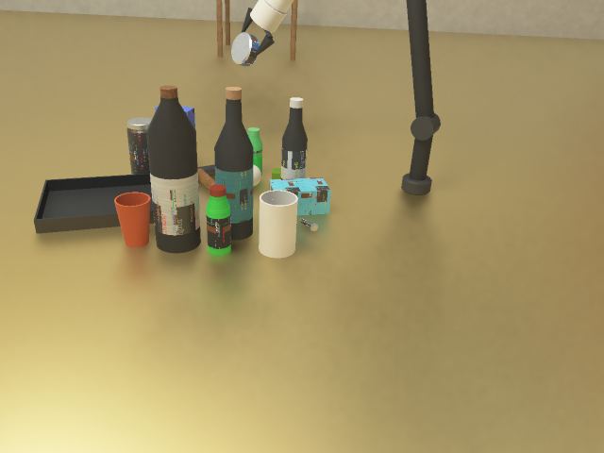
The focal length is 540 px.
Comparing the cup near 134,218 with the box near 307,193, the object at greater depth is the box.
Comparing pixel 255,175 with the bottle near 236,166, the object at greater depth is pixel 255,175.
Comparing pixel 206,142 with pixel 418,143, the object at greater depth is pixel 206,142.
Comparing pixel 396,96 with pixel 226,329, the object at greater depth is pixel 396,96.
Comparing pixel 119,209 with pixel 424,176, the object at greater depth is pixel 424,176.
